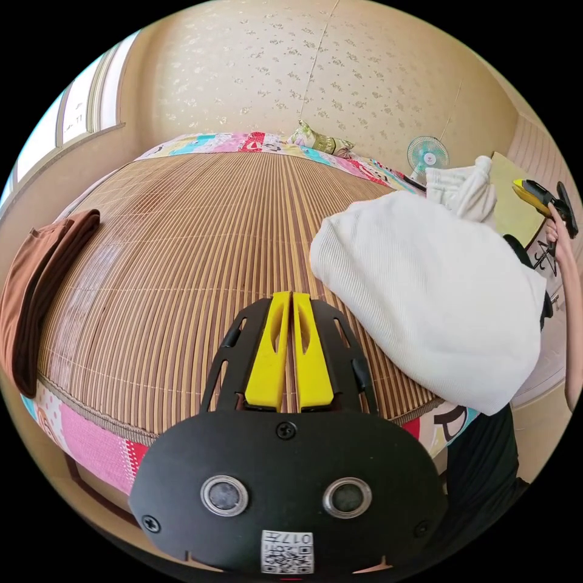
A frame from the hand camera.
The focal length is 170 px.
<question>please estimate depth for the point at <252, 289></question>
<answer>200 mm</answer>
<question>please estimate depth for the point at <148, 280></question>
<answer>173 mm</answer>
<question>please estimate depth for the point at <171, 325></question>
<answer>152 mm</answer>
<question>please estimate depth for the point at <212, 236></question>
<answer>238 mm</answer>
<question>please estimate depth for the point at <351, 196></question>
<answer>466 mm</answer>
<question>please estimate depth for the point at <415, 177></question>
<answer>1128 mm</answer>
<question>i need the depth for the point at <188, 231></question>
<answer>236 mm</answer>
